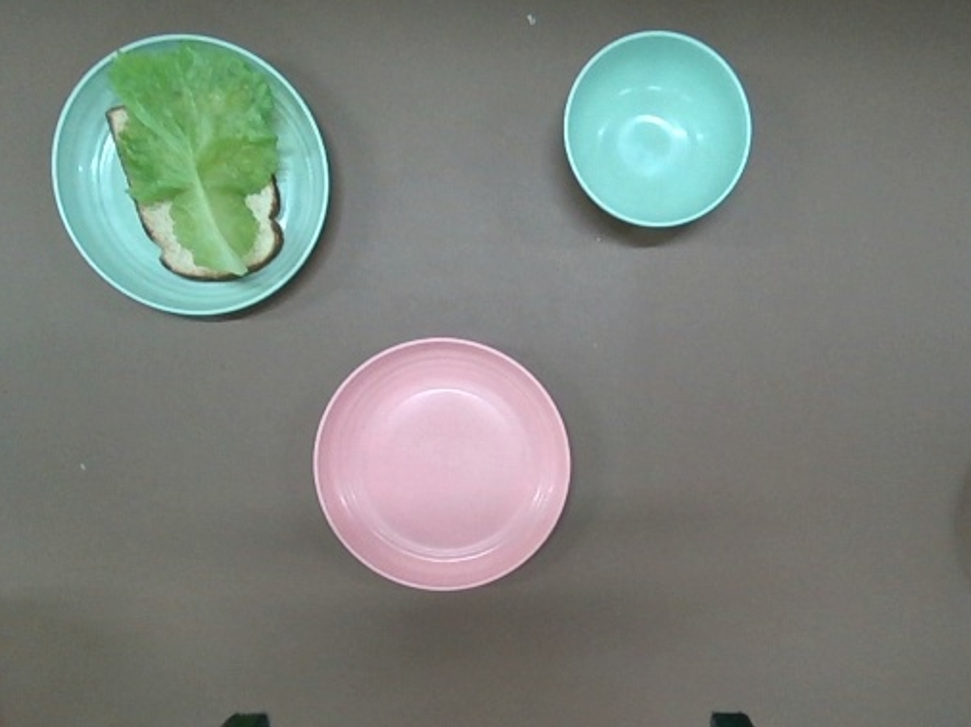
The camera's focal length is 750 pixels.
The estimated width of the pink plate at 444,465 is 198 millimetres.
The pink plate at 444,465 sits 599 millimetres from the camera.
